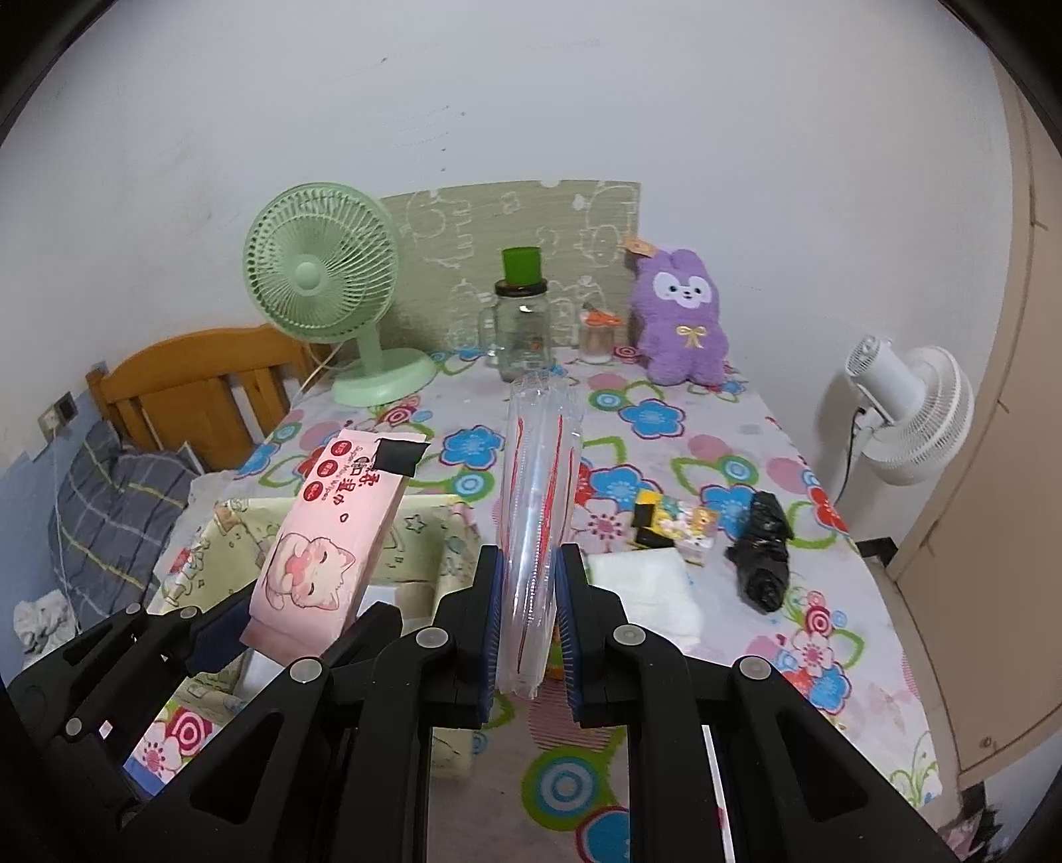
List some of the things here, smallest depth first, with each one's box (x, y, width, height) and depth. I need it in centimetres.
1. white folded cloth: [586, 548, 117, 105], 26.9 cm
2. black plastic bag roll: [725, 491, 68, 122], 27.0 cm
3. green electric fan: [244, 183, 192, 224], 38.7 cm
4. purple plush toy: [631, 249, 98, 137], 52.4 cm
5. glass mason jar: [479, 281, 74, 101], 53.1 cm
6. small glass cup: [578, 309, 44, 55], 57.4 cm

